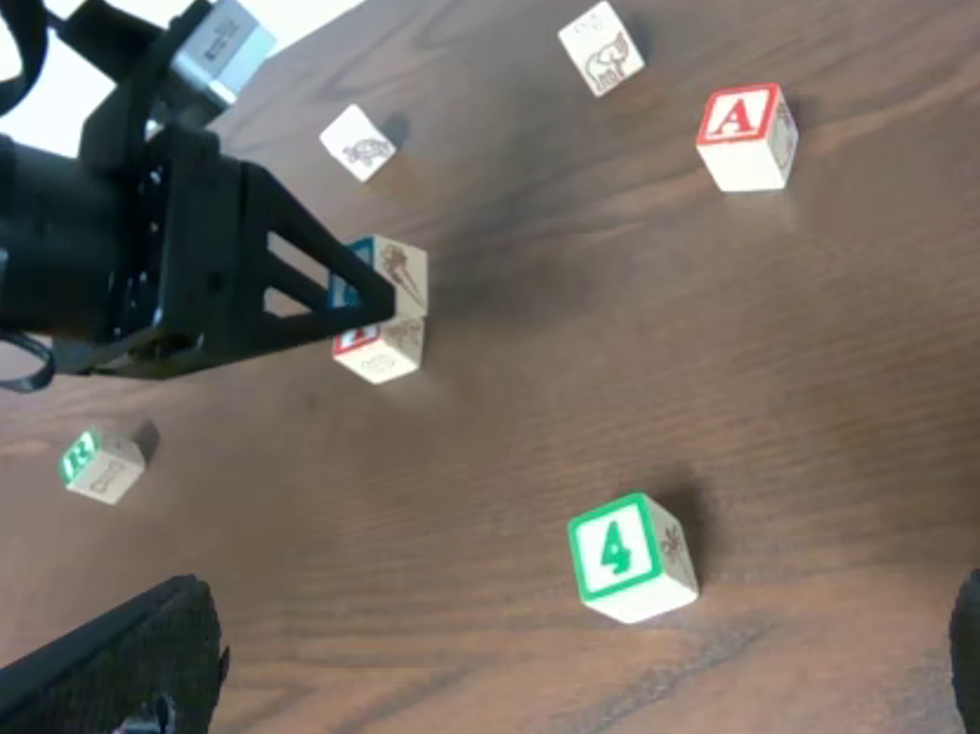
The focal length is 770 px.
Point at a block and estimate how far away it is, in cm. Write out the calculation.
Location: (636, 579)
Opposite edges: (614, 501), (646, 618)
Apparent size = √((646 − 614)² + (618 − 501)²) = 121 px
True size ≈ 4.0 cm
Distance = focal length × true size ÷ apparent size = 770 × 4.0 ÷ 121 = 25.5 cm
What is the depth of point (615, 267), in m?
0.343
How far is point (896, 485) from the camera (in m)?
0.241
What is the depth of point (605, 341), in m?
0.327
